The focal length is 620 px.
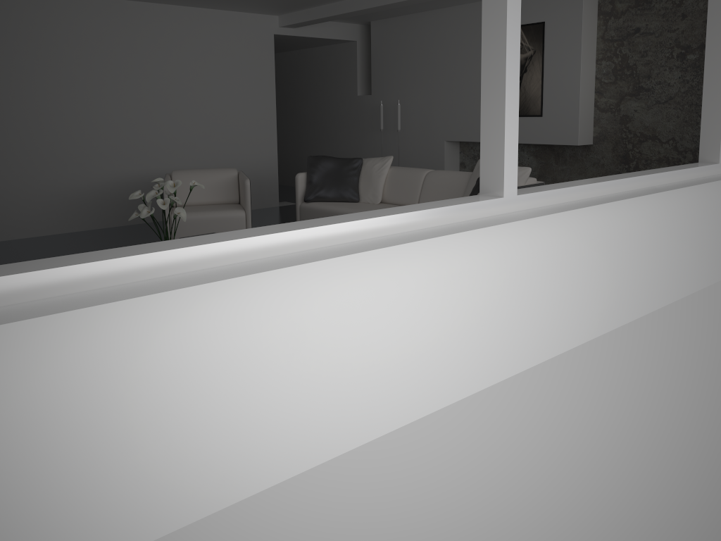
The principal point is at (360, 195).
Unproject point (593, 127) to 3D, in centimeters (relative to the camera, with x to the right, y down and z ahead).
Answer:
(247, -72, 657)

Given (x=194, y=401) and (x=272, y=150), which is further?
(x=272, y=150)

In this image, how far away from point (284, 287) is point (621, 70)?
5373mm

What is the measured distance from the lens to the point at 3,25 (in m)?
6.10

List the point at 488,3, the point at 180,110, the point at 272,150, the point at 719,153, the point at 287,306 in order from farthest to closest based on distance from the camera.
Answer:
the point at 272,150
the point at 180,110
the point at 719,153
the point at 488,3
the point at 287,306

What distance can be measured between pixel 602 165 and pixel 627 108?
64 centimetres

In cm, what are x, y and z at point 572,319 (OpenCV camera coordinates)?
(110, 64, 322)

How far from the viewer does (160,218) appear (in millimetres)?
7314

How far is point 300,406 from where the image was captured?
6.98 ft

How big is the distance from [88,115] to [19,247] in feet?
5.21

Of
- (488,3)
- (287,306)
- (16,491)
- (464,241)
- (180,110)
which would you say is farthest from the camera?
(180,110)

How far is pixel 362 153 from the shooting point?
9.09 metres

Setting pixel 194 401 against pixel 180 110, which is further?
pixel 180 110

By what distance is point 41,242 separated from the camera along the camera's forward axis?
616 centimetres

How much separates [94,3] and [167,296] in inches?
230

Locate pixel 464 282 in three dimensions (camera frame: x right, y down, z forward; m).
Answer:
(0.44, 0.37, 2.63)

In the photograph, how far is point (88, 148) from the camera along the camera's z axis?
22.0 feet

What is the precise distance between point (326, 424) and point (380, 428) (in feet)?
0.92

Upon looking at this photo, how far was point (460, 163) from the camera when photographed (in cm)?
803

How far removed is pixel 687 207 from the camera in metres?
4.01

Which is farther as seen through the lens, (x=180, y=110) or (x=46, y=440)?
(x=180, y=110)

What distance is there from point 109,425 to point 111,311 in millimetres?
319

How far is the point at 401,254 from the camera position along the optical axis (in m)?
2.38
